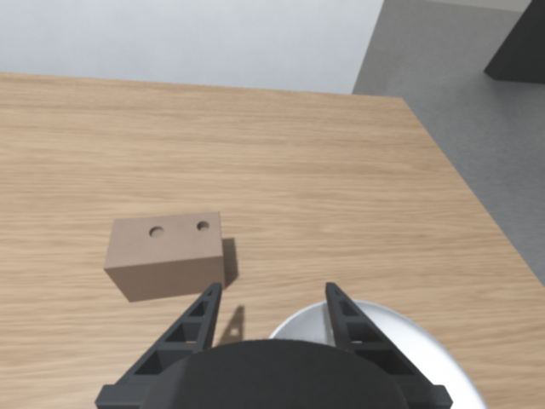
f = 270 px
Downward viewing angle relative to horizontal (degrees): 49
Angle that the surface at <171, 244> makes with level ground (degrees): 0
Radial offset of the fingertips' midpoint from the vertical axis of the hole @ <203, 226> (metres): 0.06
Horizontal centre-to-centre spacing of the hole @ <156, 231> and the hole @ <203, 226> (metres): 0.03
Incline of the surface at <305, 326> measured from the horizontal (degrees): 28
